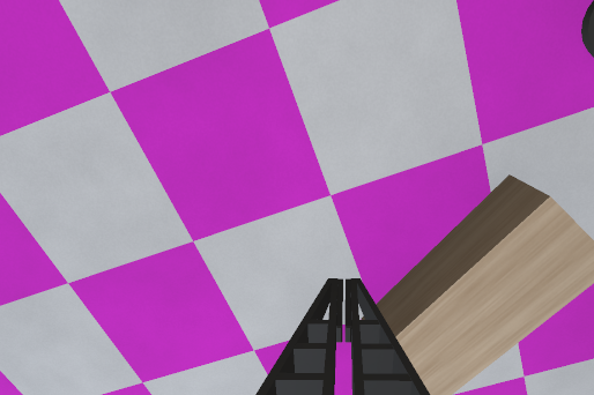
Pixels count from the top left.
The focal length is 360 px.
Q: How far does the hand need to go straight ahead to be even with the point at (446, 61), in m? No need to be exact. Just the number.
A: 0.02
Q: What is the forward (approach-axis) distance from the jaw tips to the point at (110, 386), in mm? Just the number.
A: 23
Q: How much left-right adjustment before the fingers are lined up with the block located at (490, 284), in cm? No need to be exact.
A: right: 5
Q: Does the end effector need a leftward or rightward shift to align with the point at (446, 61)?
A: right
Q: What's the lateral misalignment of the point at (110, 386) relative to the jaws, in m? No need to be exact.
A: left: 0.12
